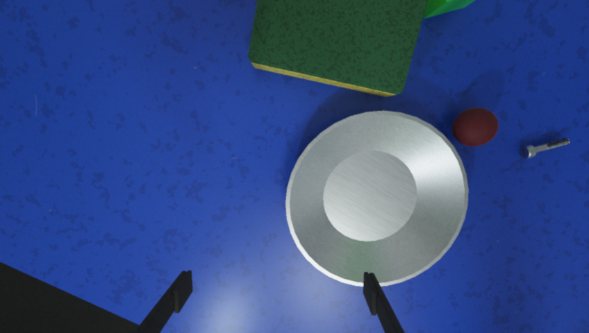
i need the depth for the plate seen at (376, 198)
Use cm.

22.9 centimeters.

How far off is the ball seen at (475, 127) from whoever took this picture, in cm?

19.6 centimeters.

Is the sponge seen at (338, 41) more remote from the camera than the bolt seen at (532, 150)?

No.

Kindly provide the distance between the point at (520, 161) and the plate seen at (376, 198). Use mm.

128 millimeters.

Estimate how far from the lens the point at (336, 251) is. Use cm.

22.9 centimeters.

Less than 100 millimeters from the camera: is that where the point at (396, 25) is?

No.

